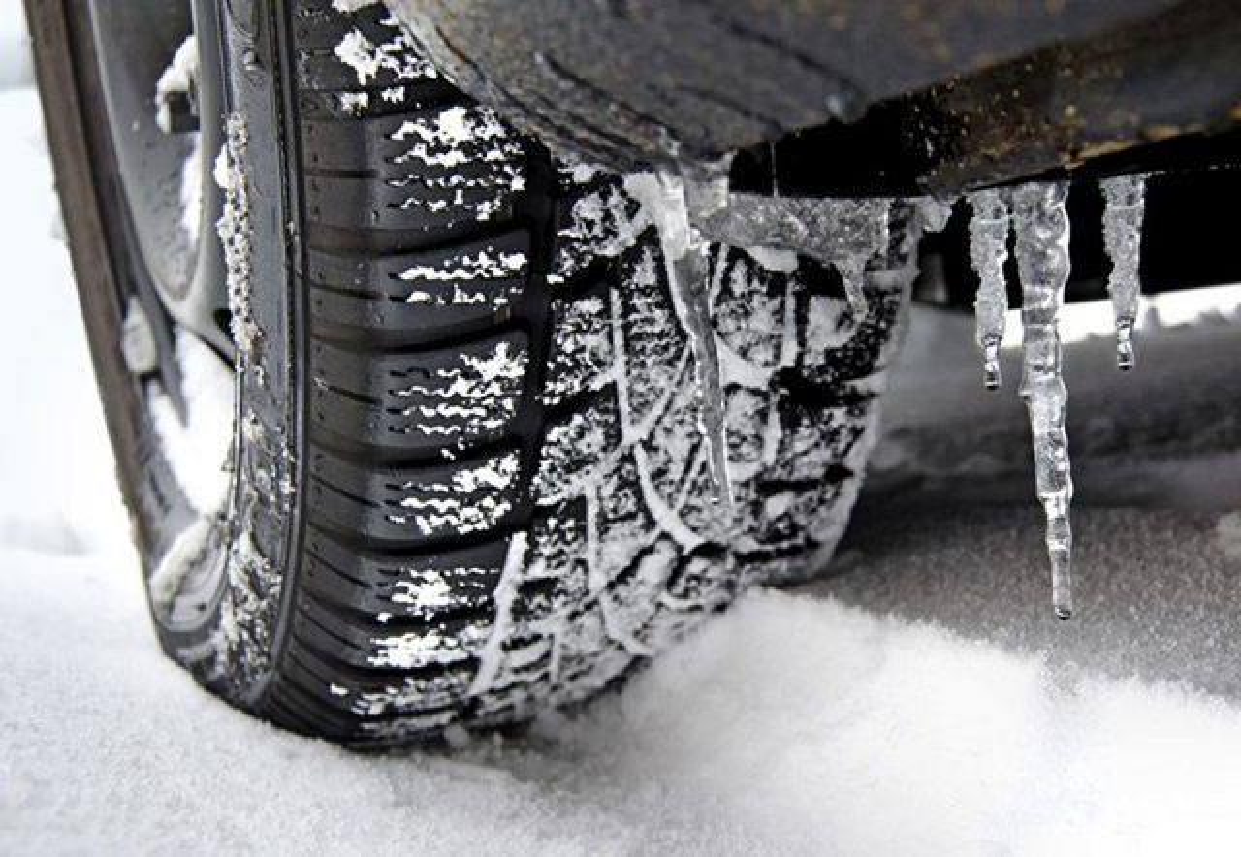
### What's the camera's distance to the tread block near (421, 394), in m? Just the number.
0.664

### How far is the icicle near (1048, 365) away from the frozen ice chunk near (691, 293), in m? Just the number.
0.105

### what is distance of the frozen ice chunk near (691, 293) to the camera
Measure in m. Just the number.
0.595

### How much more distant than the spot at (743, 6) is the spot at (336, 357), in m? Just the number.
0.223

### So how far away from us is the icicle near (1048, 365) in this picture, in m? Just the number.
0.595

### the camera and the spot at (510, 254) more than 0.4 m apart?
yes

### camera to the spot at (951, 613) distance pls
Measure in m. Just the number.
0.749

